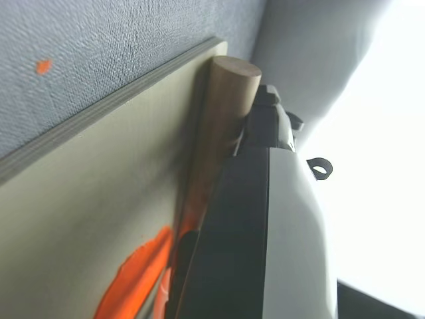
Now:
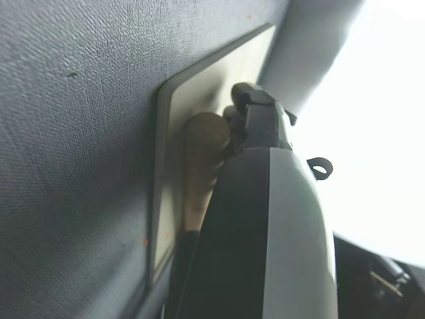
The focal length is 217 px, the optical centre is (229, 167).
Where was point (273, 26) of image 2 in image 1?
[224, 44]
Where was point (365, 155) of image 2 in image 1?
[393, 204]
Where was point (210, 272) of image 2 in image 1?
on the gripper
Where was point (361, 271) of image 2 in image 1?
out of view
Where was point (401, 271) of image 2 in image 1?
out of view
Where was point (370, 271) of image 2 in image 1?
out of view
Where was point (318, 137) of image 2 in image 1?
[325, 182]
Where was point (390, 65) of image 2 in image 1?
out of view
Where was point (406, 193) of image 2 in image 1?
out of view
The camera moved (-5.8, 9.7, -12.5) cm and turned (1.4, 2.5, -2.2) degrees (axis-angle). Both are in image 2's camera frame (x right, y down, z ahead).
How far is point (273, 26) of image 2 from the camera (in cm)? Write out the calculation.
Match in image 1: (224, 44)
Lens distortion: small
Without the rotation = (224, 44) rotated by (-1.4, -2.5, 2.2) degrees = (219, 50)
Disparity in x = 219 - 273 = -54 px
Pixels from centre = 219 - 229 = -10 px
Depth = (focal length × move right - pixels from centre × move ahead) / disparity = (217 × (-5.8) - (-10) × (-12.5)) / (-54) = (-1258.6 - 125) / (-54) = -1383.6 / (-54) = 25.6 cm
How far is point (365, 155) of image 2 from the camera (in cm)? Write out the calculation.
Match in image 1: (393, 204)
Lens distortion: too large to triangulate
Depth by eye ≈ 44.5 cm
